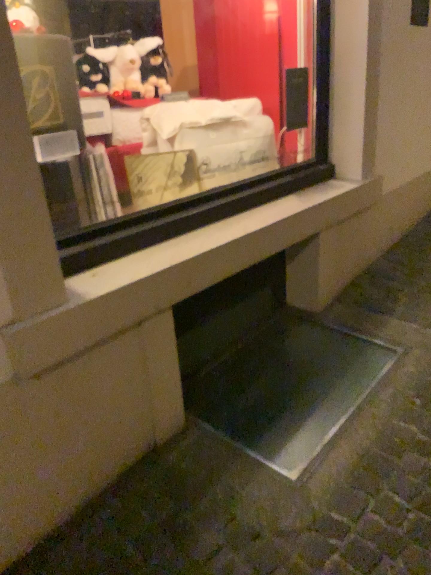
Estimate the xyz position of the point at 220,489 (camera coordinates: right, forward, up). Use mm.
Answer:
(18, 1635, -701)

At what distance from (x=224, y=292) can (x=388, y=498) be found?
108 centimetres

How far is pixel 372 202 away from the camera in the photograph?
2.80 metres

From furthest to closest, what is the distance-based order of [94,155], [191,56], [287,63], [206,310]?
[191,56] > [287,63] > [206,310] > [94,155]

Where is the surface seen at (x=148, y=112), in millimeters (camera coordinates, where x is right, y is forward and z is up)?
(-341, 2496, 867)

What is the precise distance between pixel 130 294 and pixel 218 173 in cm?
109

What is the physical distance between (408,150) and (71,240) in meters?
2.33

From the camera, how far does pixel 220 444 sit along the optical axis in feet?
5.97

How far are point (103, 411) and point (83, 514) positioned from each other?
0.34 meters

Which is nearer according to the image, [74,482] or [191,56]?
[74,482]

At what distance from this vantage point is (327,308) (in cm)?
261

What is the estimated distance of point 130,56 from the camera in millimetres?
2721

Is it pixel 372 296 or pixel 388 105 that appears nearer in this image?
pixel 372 296

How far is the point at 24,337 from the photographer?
1285mm

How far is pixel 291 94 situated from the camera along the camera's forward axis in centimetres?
272

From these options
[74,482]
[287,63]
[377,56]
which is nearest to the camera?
[74,482]

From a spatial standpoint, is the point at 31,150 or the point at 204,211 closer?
the point at 31,150

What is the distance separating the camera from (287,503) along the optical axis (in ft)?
5.13

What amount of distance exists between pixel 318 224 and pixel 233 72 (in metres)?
1.29

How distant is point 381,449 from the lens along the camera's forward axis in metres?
1.73

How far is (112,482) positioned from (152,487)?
143 millimetres

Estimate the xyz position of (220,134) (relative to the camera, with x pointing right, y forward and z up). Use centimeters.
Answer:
(3, 240, 72)

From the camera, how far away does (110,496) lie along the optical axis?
163 centimetres
